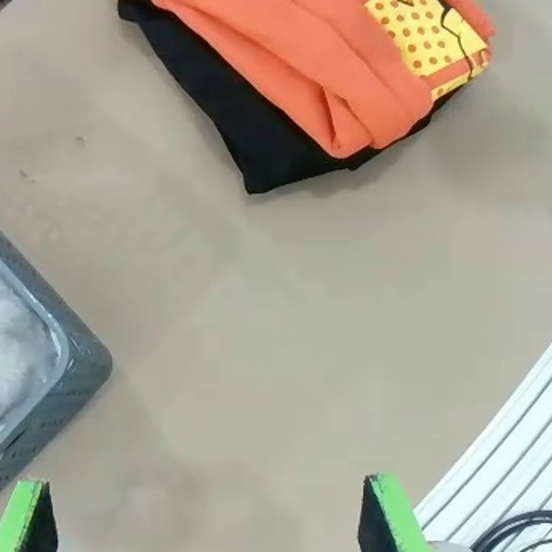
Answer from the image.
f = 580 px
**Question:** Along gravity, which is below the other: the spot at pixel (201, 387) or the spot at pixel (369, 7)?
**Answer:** spot at pixel (201, 387)

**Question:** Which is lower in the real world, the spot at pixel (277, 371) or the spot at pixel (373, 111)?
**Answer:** spot at pixel (277, 371)

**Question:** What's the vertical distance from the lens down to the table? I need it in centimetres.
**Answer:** 44.1

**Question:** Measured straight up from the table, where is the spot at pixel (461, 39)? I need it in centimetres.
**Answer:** 8.5

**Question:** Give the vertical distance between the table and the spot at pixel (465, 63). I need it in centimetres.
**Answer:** 8.3

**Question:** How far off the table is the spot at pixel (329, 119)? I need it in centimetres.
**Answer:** 7.6

